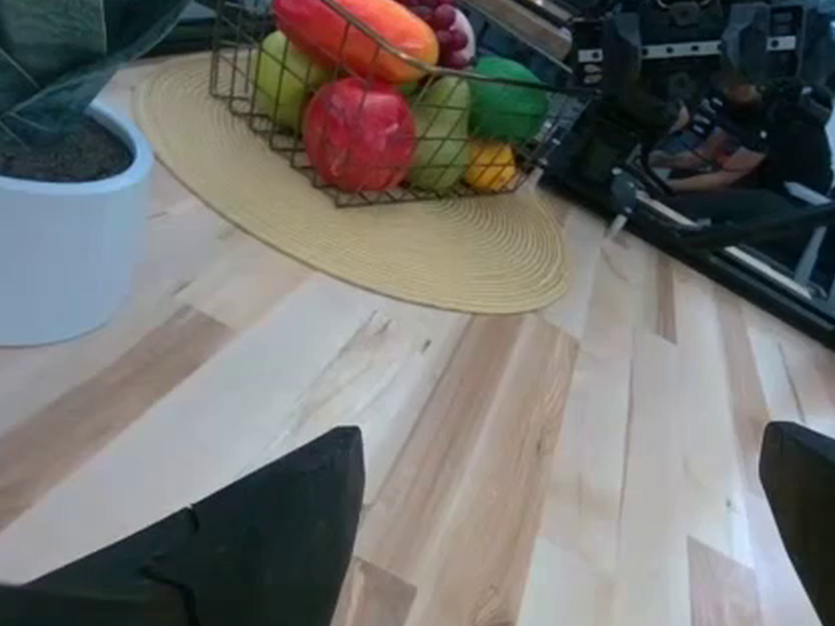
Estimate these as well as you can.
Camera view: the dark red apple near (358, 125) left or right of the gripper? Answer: left
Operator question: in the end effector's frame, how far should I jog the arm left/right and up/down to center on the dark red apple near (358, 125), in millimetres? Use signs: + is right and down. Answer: (-113, -43)
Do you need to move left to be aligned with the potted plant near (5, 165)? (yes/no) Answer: Yes
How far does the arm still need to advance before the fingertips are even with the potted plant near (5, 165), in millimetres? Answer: 141
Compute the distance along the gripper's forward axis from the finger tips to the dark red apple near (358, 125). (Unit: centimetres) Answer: 38.0
